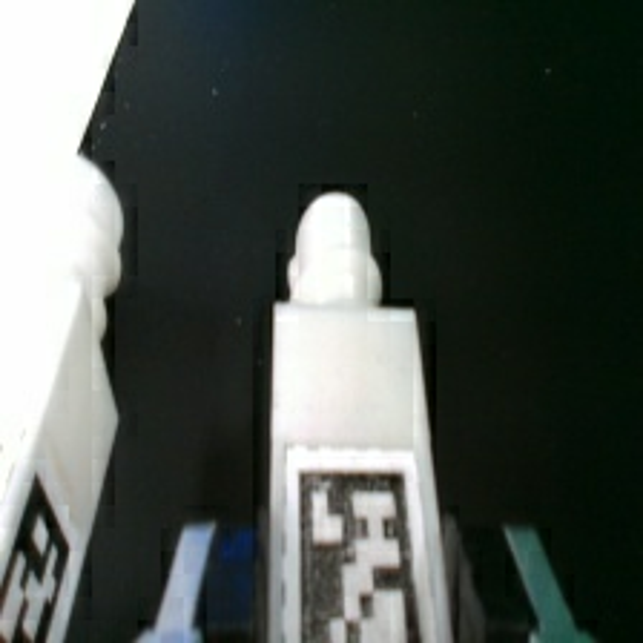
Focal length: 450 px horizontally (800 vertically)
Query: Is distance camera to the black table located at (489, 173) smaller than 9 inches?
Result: Yes.
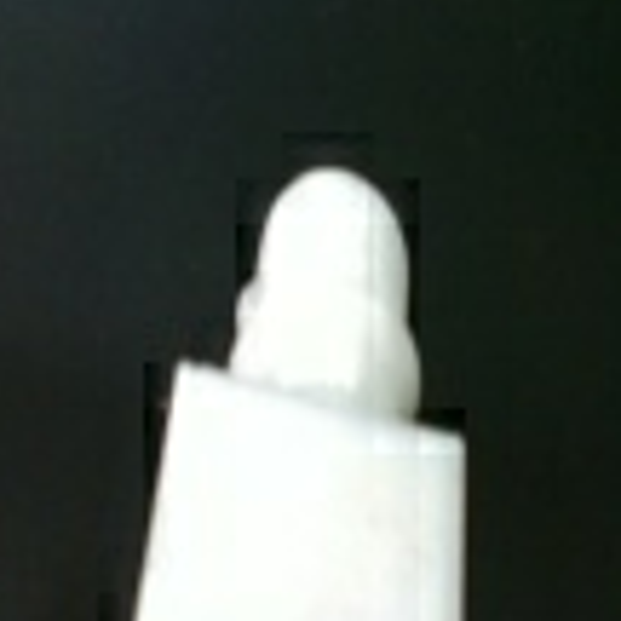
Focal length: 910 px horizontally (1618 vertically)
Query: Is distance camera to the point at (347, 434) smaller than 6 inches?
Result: Yes.
